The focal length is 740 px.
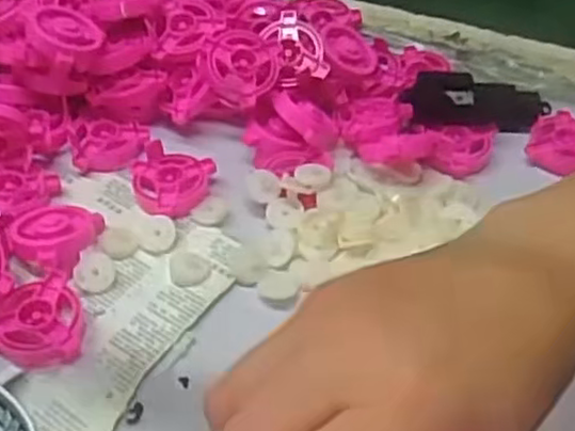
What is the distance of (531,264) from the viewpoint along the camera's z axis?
0.24 metres

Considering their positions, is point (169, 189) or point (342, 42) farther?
point (342, 42)

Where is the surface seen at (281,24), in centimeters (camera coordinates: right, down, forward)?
(-0.5, -13.6, 52.2)

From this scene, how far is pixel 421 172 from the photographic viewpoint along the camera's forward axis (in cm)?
49.3

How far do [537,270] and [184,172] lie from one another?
0.28 metres

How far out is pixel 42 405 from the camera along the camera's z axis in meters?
0.37

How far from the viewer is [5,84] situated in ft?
1.69

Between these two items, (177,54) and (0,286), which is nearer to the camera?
(0,286)

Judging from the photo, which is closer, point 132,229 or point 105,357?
point 105,357

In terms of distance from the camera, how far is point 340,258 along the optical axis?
0.43 metres

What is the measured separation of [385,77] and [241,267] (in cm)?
20.0

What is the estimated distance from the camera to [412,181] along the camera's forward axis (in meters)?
0.49

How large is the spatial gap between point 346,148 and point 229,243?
0.375 ft

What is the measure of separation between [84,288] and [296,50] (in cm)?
21.8

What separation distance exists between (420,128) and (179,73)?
6.75 inches

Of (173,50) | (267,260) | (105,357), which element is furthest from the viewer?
(173,50)

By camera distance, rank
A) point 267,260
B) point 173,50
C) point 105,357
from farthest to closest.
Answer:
1. point 173,50
2. point 267,260
3. point 105,357

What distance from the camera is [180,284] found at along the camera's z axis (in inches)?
16.88

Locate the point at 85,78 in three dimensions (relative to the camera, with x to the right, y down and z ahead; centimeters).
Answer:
(-13.7, -9.3, 49.8)

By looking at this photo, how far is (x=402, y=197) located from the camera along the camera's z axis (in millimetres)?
470

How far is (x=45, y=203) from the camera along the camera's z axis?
45.7 cm

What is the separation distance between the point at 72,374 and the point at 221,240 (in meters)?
0.12

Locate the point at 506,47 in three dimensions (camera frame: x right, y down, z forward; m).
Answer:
(0.172, -0.133, 0.585)
